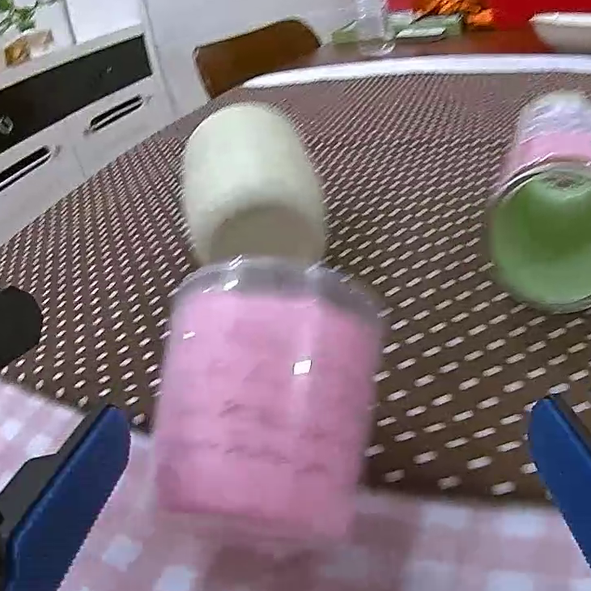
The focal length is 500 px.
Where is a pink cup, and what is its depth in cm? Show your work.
Pixel: (274, 344)
Edges: (161, 383), (370, 416)
Apparent span = sqrt((370 - 161)**2 + (416 - 383)**2) = 212 px
True span ~ 5.6 cm
Depth = focal length * true span / apparent span = 500 * 5.6 / 212 = 13.2 cm
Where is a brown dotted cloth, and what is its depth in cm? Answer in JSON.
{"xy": [408, 147], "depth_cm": 39.8}
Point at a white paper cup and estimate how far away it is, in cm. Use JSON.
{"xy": [251, 191], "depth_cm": 21.8}
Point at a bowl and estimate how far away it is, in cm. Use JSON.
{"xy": [570, 34], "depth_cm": 64.6}
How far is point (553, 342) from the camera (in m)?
0.19
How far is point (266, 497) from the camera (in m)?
0.10
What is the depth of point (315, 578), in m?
0.13
